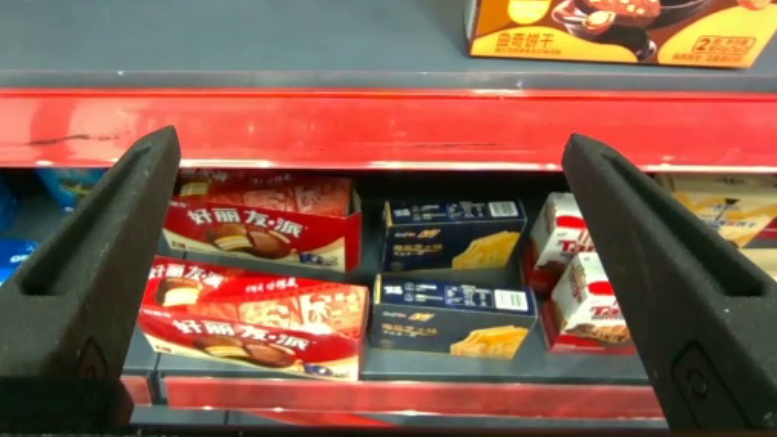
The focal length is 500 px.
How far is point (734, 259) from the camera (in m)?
0.08
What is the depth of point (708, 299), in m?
0.07
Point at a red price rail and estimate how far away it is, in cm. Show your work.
Location: (310, 123)
Endpoints: (386, 169), (387, 90)
Apparent size = sqrt((387 - 386)^2 + (169 - 90)^2) = 79 px
Physical size: about 4.2 cm
Depth = focal length * physical size / apparent size = 500 * 4.2 / 79 = 26.6 cm
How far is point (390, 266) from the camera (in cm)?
63.2
